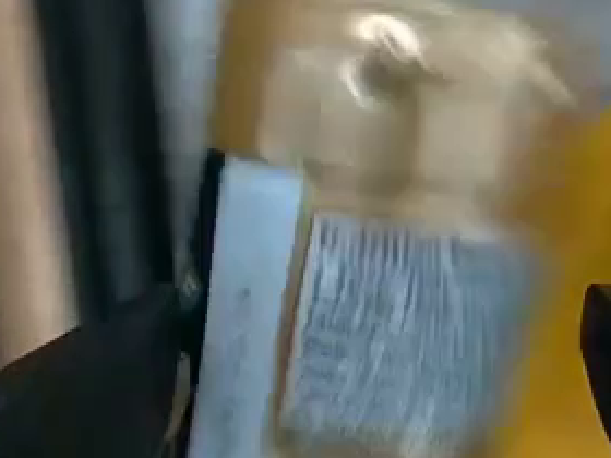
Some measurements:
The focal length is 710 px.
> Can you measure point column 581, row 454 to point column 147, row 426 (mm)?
roughly 77 millimeters
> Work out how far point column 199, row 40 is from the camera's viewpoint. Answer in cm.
roughly 15.1 centimeters
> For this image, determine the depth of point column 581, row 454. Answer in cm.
roughly 12.3 centimeters
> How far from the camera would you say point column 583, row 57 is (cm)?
roughly 13.3 centimeters
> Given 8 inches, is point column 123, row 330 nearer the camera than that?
yes
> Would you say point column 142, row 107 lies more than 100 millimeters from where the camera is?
yes
